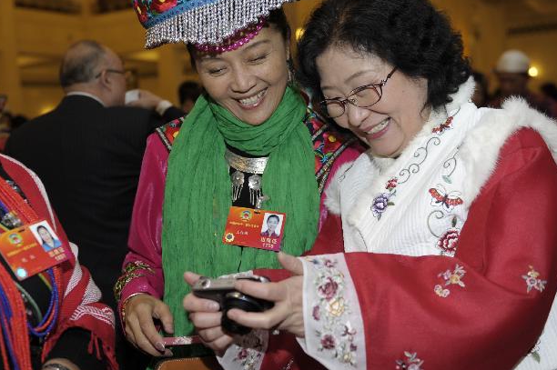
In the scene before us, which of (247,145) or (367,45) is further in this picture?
(247,145)

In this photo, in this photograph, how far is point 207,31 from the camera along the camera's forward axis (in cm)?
167

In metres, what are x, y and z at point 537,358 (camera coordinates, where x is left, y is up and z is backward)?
(-0.55, -0.37, -1.44)

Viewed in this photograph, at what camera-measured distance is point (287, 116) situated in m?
1.87

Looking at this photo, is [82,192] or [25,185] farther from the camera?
[82,192]

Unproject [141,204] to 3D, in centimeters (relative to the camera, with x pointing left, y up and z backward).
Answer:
(43, -6, -198)

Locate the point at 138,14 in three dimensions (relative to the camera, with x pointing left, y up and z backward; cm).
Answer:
(40, 49, -181)

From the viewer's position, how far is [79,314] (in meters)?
1.42

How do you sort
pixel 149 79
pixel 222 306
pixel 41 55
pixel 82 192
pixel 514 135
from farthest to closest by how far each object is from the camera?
pixel 149 79 > pixel 41 55 > pixel 82 192 > pixel 514 135 > pixel 222 306

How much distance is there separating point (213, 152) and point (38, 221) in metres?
0.66

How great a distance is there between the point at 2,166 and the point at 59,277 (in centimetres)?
31

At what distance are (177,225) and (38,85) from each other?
56.9 feet

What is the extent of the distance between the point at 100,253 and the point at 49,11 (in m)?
12.5

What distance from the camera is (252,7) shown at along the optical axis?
166cm

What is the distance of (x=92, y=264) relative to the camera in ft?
8.98

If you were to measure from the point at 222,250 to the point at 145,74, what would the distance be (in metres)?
17.7

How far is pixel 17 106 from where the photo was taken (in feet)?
38.5

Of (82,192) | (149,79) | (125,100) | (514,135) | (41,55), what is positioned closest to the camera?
(514,135)

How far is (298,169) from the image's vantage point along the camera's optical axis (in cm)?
183

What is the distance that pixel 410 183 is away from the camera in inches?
60.1

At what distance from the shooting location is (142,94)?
3917mm

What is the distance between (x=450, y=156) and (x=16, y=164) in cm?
103

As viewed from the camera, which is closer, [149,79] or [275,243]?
[275,243]
